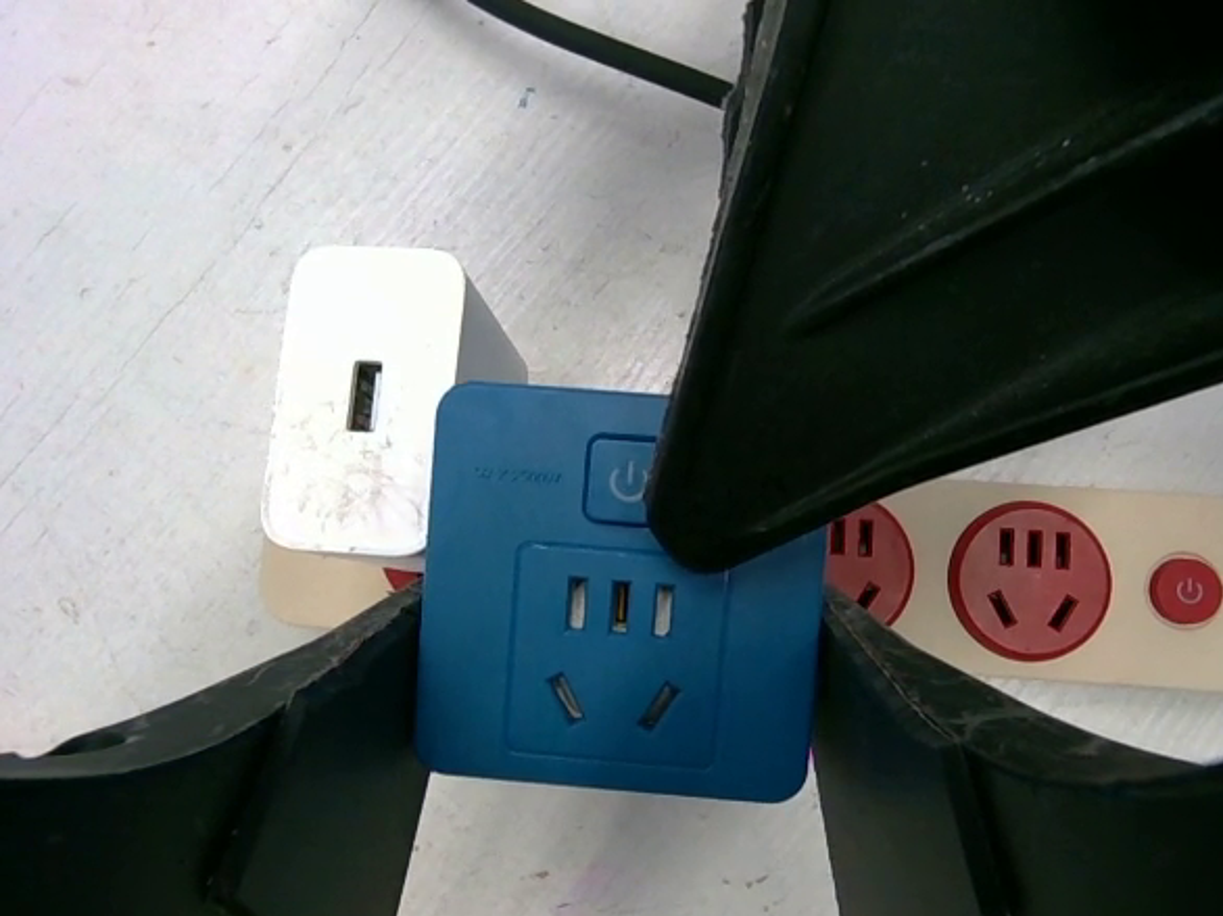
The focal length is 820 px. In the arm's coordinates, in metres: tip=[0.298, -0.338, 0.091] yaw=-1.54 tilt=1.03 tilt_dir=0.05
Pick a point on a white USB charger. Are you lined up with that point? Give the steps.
White USB charger: at (372, 428)
Where the gripper would land if lowered vertically: (622, 600)
Offset right in the image ≈ -0.042 m
Offset up in the image ≈ 0.029 m
Image right, in the arm's axes = (cos(yaw), sin(yaw)) = (cos(-1.54), sin(-1.54)) = (0.031, -1.000)
Image up, in the arm's axes = (-sin(yaw), cos(yaw)) = (1.000, 0.031)
Move = offset right × image right + offset up × image up = -0.042 × (0.031, -1.000) + 0.029 × (1.000, 0.031) = (0.028, 0.043) m
Target = tip + move = (0.298, -0.338) + (0.028, 0.043) = (0.326, -0.295) m
Length of the move = √(0.028² + 0.043²) = 0.051 m
Lined up (within 0.02 m)? 0.051 ≥ 0.02, so no
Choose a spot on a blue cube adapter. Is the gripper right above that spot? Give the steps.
Blue cube adapter: at (616, 629)
Where the gripper would land if lowered vertically: (622, 600)
Offset right in the image ≈ 0.001 m
Offset up in the image ≈ -0.005 m
Image right, in the arm's axes = (cos(yaw), sin(yaw)) = (cos(-1.54), sin(-1.54)) = (0.031, -1.000)
Image up, in the arm's axes = (-sin(yaw), cos(yaw)) = (1.000, 0.031)
Move = offset right × image right + offset up × image up = 0.001 × (0.031, -1.000) + (-0.005) × (1.000, 0.031) = (-0.005, -0.001) m
Target = tip + move = (0.298, -0.338) + (-0.005, -0.001) = (0.293, -0.339) m
Length of the move = √((-0.005)² + (-0.001)²) = 0.005 m
Lined up (within 0.02 m)? 0.005 < 0.02, so yes
